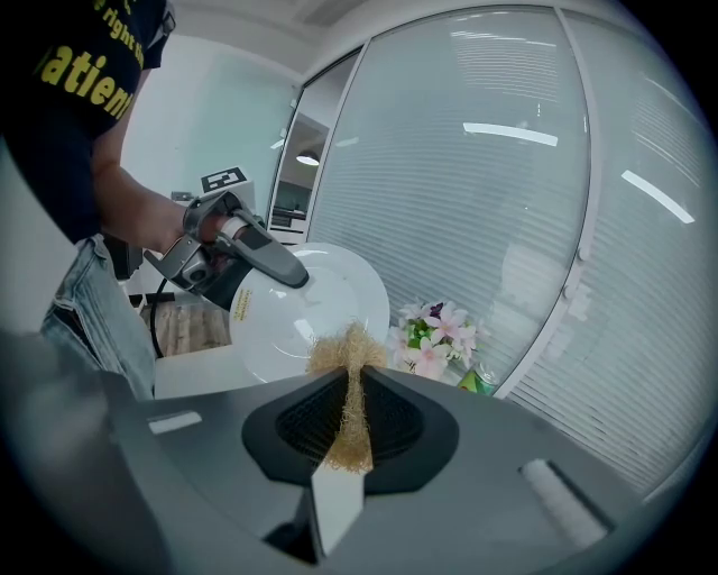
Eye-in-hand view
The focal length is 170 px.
[INFO] farthest of point (472, 298) and point (386, 256): Point (386, 256)
[INFO] point (396, 164) range from camera: 53.6 cm
[INFO] excess range of point (313, 148) relative to point (355, 133): 156.0 cm
[INFO] point (406, 247) camera range: 55.2 cm
